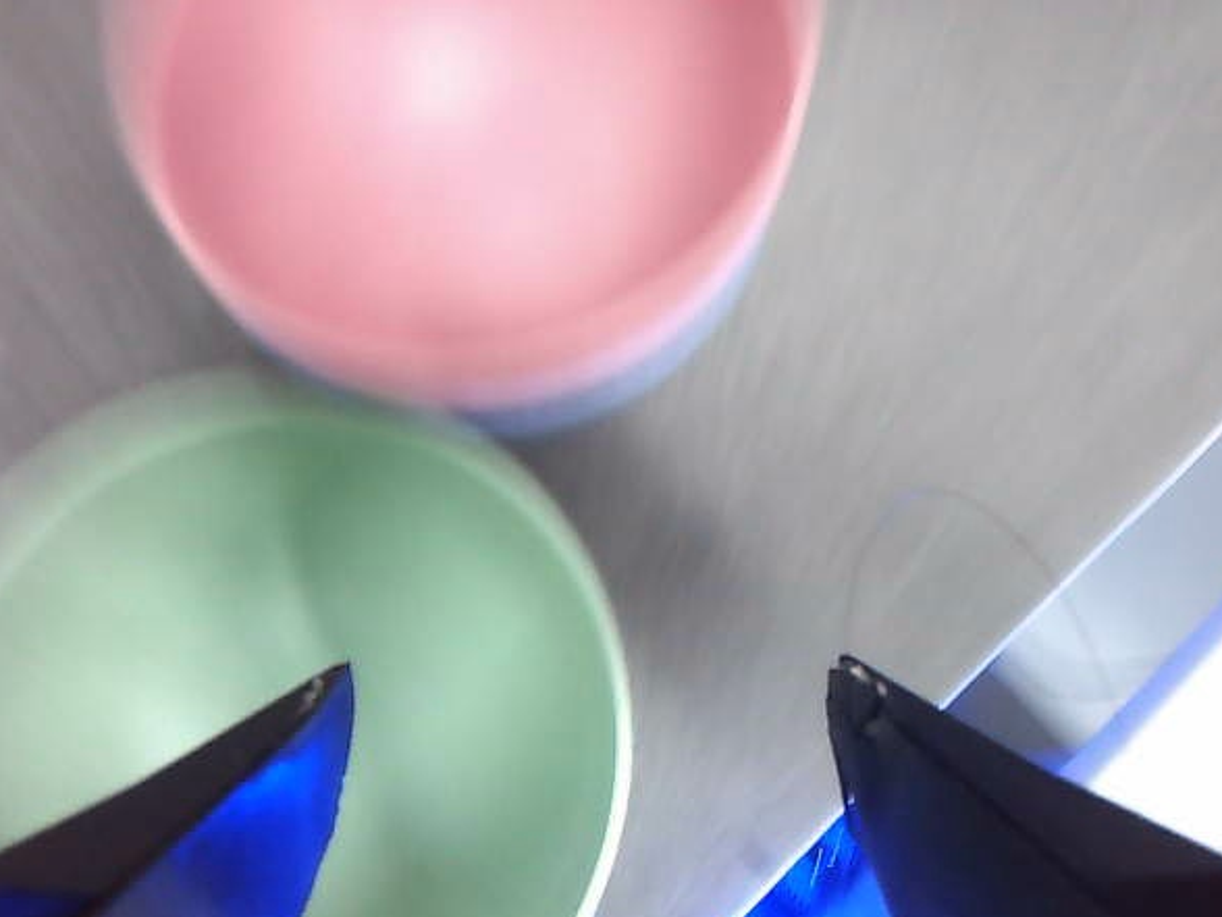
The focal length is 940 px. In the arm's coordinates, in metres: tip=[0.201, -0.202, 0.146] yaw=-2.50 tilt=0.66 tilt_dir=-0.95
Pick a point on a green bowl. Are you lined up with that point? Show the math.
Green bowl: pixel (229, 535)
Where the gripper would land if it went straight down: (589, 728)
Gap right in the picture ≈ -0.091 m
Gap up in the picture ≈ 0.050 m
Picture right, in the arm's axes = (cos(yaw), sin(yaw)) = (cos(-2.50), sin(-2.50)) = (-0.801, -0.598)
Picture up, in the arm's axes = (-sin(yaw), cos(yaw)) = (0.598, -0.801)
Move = gap right * picture right + gap up * picture up = -0.091 * (-0.801, -0.598) + 0.050 * (0.598, -0.801) = (0.103, 0.014) m
New position = tip + move = (0.201, -0.202) + (0.103, 0.014) = (0.304, -0.188) m
Length of the move = sqrt(0.103^2 + 0.014^2) = 0.104 m
Lined up (within 0.02 m)? 0.104 >= 0.02, so no
